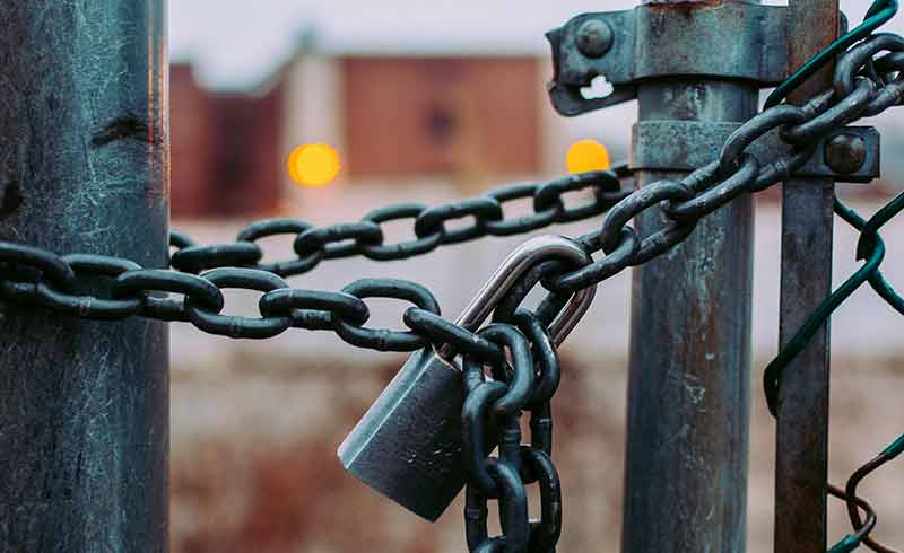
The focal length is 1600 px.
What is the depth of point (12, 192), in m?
0.559
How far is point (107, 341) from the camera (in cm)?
56.8
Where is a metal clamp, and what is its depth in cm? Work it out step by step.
Location: (710, 139)
Edge pixels: (631, 143), (877, 157)
Size in pixels = sqrt((877 - 631)^2 + (157 - 143)^2) = 246 px
Physical size ≈ 9.4 cm
Depth = focal length * physical size / size in pixels = 1600 * 9.4 / 246 = 61.1 cm
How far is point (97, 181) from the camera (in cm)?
56.7
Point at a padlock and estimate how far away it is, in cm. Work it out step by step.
Location: (435, 400)
Edge pixels: (376, 488), (562, 237)
Size in pixels = sqrt((562 - 376)^2 + (488 - 237)^2) = 312 px
Physical size ≈ 11.2 cm
Depth = focal length * physical size / size in pixels = 1600 * 11.2 / 312 = 57.4 cm
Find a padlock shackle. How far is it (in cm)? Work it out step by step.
Location: (519, 269)
Edge pixels: (455, 321), (592, 260)
Size in pixels = sqrt((592 - 455)^2 + (321 - 260)^2) = 150 px
Physical size ≈ 5.3 cm
Depth = focal length * physical size / size in pixels = 1600 * 5.3 / 150 = 56.5 cm
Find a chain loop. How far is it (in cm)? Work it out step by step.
Location: (87, 300)
Edge pixels: (36, 292), (141, 297)
Size in pixels = sqrt((141 - 36)^2 + (297 - 292)^2) = 105 px
Physical size ≈ 3.6 cm
Depth = focal length * physical size / size in pixels = 1600 * 3.6 / 105 = 54.9 cm
